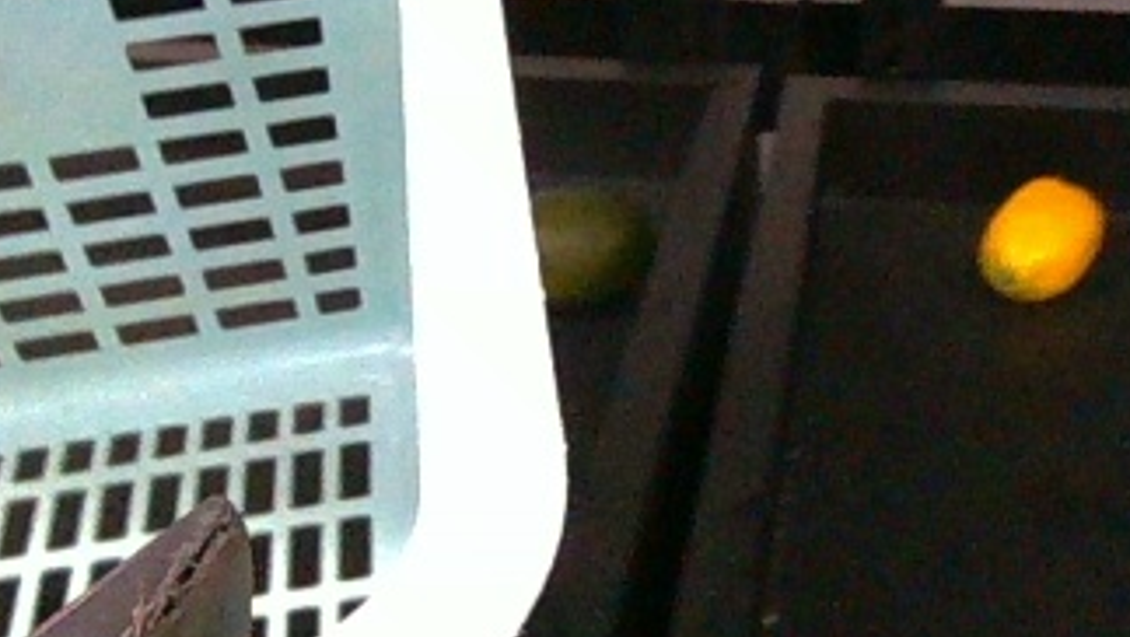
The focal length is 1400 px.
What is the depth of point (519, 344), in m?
0.187
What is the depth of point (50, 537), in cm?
40.0
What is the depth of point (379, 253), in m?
0.428
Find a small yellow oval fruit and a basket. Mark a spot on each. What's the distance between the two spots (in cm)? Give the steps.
Small yellow oval fruit: pixel (1044, 232), depth ≈ 72.8 cm
Basket: pixel (57, 187), depth ≈ 39.5 cm
Offset in the image plane ≈ 36.1 cm
Depth offset = 72.8 - 39.5 = 33.3 cm
Total distance = sqrt(offset in the image plane^2 + depth offset^2) = sqrt(36.1^2 + 33.3^2) = 49.1 cm
